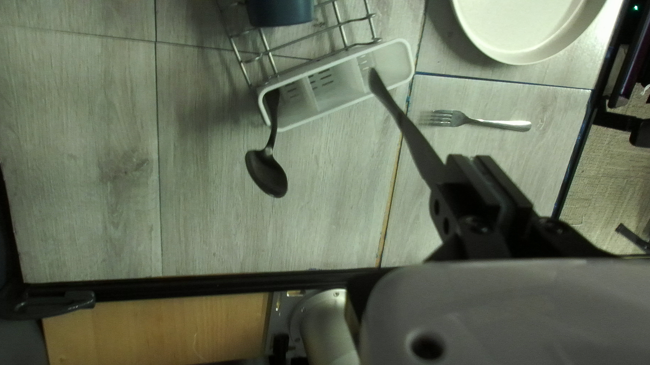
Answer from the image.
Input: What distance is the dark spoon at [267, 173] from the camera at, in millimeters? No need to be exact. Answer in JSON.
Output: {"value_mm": 287}
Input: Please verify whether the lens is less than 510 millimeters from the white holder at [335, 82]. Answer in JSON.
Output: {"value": true}
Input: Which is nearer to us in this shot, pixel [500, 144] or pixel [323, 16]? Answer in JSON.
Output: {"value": "pixel [323, 16]"}
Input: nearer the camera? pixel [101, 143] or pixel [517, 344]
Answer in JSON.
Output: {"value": "pixel [517, 344]"}
